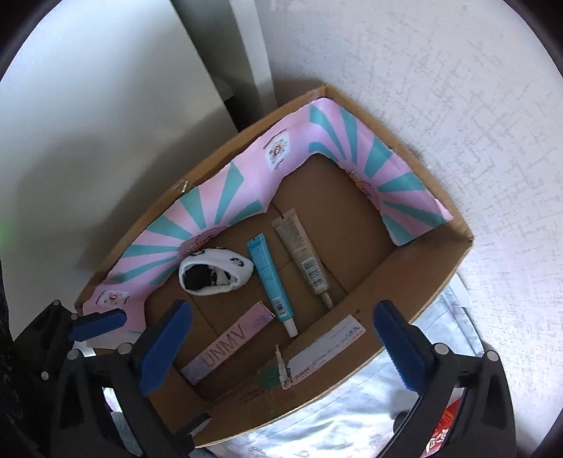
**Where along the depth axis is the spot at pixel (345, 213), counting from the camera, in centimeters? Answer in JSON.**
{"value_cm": 23.6}

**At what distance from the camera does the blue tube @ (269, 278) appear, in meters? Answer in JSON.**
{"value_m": 0.217}

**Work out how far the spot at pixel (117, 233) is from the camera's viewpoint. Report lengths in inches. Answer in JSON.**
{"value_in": 8.0}

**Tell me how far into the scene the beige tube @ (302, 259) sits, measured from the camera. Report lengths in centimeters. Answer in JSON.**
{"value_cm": 22.6}

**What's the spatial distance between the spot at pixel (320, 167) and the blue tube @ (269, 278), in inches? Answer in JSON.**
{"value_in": 5.5}

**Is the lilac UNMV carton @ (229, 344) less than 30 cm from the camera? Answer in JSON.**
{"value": true}

